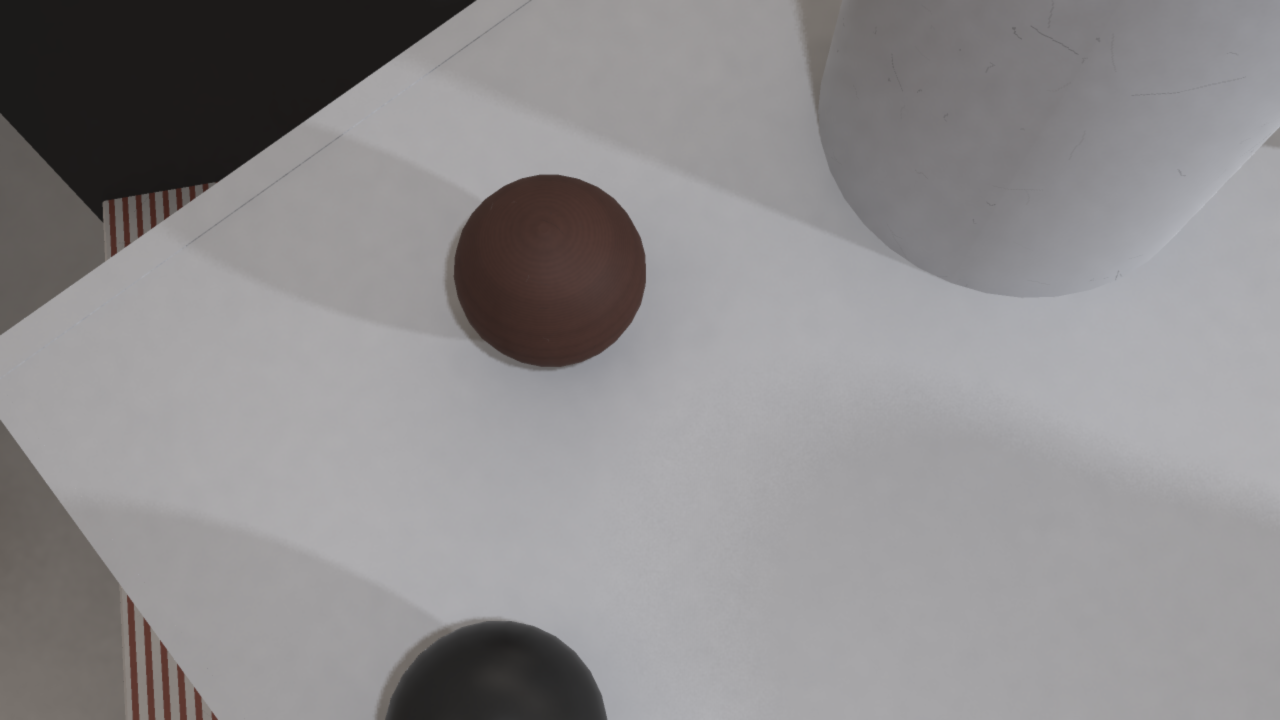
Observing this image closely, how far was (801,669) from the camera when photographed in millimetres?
240

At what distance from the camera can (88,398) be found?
25.9 cm

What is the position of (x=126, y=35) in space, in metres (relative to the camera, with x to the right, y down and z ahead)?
(-0.269, -0.170, 0.623)

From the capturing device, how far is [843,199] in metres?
0.276

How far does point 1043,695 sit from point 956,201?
0.100 m

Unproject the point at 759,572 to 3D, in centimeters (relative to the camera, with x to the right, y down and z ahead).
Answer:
(2.5, 4.4, 24.6)

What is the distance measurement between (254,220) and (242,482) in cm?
6.2

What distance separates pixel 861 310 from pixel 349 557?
0.123 metres

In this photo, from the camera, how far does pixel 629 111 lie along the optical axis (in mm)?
284

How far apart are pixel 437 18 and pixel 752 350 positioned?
45.9 centimetres

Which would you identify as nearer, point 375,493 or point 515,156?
point 375,493

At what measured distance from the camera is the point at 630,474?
253mm

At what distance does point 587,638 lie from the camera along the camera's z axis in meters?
0.242

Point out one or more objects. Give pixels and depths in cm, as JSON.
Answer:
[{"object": "ball", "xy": [550, 270], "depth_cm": 22.8}]

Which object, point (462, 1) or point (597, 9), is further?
point (462, 1)

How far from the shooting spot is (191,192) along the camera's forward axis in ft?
2.518

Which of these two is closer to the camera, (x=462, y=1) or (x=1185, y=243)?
(x=1185, y=243)

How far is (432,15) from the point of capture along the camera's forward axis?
656mm
